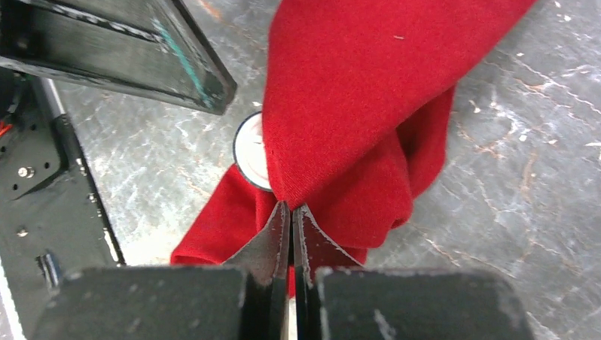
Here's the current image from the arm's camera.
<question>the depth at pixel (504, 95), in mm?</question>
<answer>About 206 mm</answer>
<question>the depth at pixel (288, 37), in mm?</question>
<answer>About 176 mm</answer>
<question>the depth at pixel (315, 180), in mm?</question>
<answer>About 141 mm</answer>
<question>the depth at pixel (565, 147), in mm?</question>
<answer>About 195 mm</answer>
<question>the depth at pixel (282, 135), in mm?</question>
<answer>About 147 mm</answer>
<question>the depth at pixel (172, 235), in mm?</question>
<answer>About 256 mm</answer>
